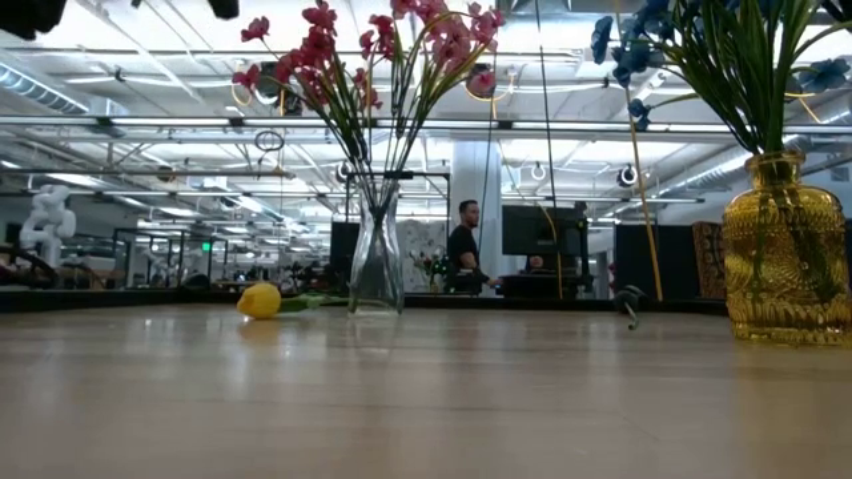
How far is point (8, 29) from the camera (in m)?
0.36
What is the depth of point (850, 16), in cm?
35.8
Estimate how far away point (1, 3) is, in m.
0.34
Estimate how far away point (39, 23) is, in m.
0.36
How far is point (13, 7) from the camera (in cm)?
34.4
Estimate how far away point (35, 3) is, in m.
0.33
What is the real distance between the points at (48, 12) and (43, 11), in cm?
1.3
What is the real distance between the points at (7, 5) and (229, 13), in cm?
16.2
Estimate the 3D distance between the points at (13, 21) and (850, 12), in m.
0.68
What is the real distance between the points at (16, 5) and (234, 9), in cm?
16.2
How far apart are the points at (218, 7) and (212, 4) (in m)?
0.006
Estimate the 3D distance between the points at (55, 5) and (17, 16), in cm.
3.3
